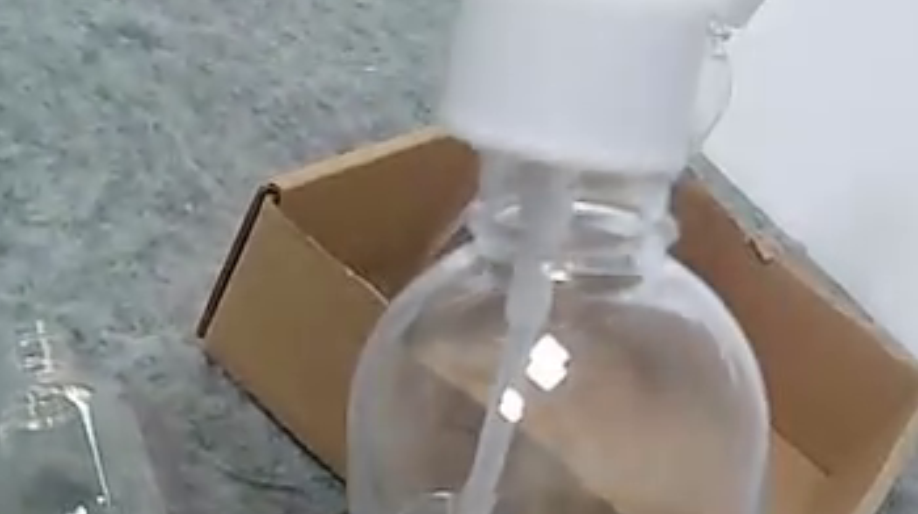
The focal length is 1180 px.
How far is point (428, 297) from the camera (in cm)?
12.4
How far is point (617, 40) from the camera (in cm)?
10.4
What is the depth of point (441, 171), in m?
0.336
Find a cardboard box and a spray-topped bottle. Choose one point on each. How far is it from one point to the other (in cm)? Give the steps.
Cardboard box: at (350, 226), depth ≈ 30.3 cm
Spray-topped bottle: at (559, 462), depth ≈ 11.8 cm
Gap in the image plane ≈ 6.9 cm
Depth gap = 30.3 - 11.8 = 18.5 cm
Total distance = sqrt(gap in the image plane^2 + depth gap^2) = sqrt(6.9^2 + 18.5^2) = 19.7 cm
